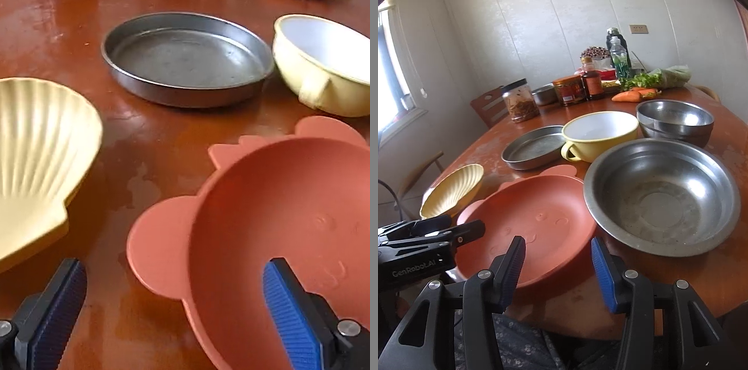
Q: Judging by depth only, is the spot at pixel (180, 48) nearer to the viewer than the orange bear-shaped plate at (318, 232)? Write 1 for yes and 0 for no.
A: 0
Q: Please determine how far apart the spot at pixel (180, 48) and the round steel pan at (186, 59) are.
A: 0.019 meters
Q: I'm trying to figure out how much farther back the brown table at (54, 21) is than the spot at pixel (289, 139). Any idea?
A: 0.140 meters
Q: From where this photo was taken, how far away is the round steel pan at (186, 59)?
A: 0.266 meters
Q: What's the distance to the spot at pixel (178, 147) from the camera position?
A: 0.200 meters
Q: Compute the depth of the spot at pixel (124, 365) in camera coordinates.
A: 0.120 meters
